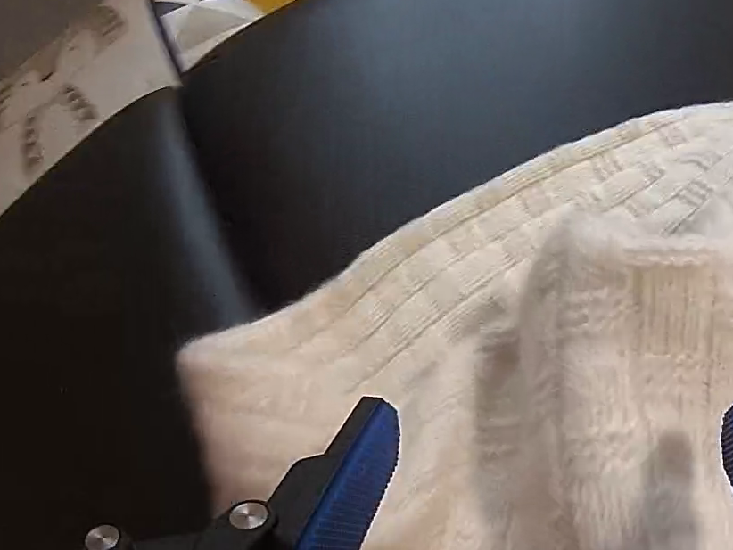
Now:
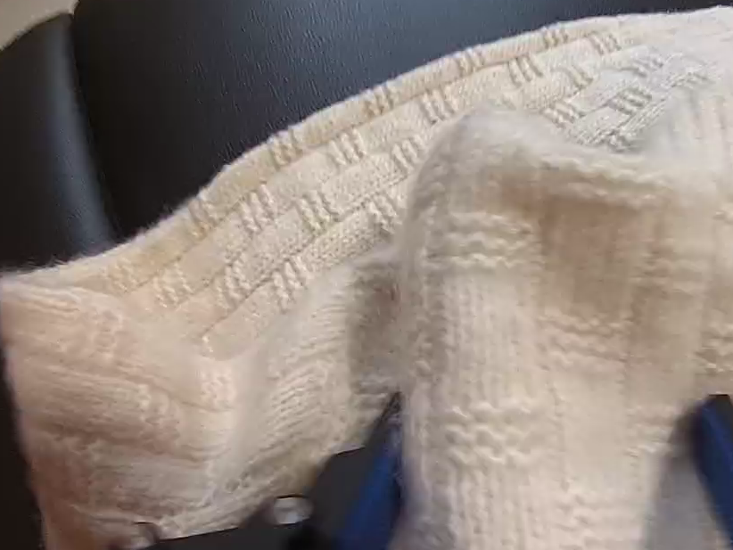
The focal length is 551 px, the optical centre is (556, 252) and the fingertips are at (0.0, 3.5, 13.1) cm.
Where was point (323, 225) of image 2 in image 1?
[452, 302]
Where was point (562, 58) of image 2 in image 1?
[637, 152]
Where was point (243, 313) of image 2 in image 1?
[389, 371]
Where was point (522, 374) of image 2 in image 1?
[620, 406]
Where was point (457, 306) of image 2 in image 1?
[573, 362]
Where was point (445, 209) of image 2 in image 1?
[561, 294]
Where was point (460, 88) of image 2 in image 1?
[555, 183]
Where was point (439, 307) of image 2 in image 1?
[561, 364]
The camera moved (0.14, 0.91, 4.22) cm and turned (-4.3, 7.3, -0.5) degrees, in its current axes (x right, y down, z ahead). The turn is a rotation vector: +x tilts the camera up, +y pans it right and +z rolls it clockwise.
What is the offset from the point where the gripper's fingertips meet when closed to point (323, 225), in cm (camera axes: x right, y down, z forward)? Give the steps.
Match in image 1: (452, 302)
Lens distortion: too large to triangulate
Depth ≈ 17.4 cm
Right of the camera ≈ -7.9 cm
Down from the camera ≈ -0.9 cm
Offset = (right, down, depth) - fingertips = (-7.9, -0.9, 17.4) - (0.0, 3.5, 13.1) = (-7.9, -4.4, 4.3) cm
Is that point where the fingertips would close? no
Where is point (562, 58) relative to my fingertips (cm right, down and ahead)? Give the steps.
Match in image 1: (637, 152)
Lens distortion: too large to triangulate
Depth ≈ 22.0 cm
Right of the camera ≈ 0.2 cm
Down from the camera ≈ -8.1 cm
Offset = (right, down, depth) - fingertips = (0.2, -8.1, 22.0) - (0.0, 3.5, 13.1) = (0.2, -11.6, 8.9) cm
Is that point where the fingertips would close? no
